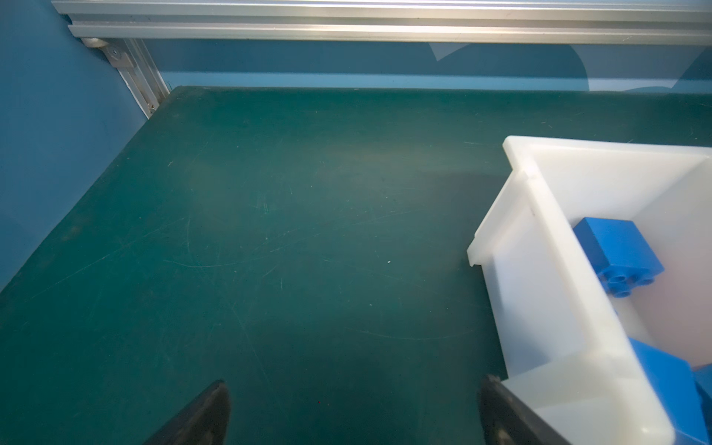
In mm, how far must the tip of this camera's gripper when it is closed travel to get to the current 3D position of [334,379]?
60

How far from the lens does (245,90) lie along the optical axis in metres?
0.343

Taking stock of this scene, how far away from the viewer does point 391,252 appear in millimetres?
196

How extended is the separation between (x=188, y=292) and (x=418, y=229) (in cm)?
18.0

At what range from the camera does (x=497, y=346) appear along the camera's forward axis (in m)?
0.157

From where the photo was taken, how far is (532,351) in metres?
0.124

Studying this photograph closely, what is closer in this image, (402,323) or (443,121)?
(402,323)

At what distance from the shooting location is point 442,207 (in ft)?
0.733

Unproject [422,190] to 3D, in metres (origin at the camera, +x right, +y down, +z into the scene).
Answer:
(0.066, -0.040, 0.236)

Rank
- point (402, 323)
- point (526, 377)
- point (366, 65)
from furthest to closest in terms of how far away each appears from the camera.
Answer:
point (366, 65) > point (402, 323) > point (526, 377)

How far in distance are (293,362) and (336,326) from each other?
1.28 inches

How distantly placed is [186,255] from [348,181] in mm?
148

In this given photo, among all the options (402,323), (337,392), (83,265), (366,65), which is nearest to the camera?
(337,392)

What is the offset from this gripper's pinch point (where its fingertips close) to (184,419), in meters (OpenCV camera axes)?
(-0.048, -0.002, -0.023)

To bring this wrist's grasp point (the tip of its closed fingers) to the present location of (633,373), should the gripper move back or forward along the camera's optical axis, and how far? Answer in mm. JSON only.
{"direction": "back", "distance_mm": 17}

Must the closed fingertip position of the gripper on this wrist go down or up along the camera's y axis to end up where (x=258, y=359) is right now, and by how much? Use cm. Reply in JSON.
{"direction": "down", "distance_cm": 1.9}

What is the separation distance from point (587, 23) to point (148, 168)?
1.586ft

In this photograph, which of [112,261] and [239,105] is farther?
[239,105]

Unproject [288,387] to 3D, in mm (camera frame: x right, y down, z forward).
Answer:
(-37, 81, 144)

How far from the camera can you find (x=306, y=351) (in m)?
0.155

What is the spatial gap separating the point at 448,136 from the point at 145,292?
0.314 meters

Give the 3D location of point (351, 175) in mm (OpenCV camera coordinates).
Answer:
(-1, -56, 247)

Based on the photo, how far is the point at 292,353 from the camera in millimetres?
154

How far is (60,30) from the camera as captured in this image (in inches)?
10.25

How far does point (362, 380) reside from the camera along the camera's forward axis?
14.6cm

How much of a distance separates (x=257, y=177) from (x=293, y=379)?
0.176 metres
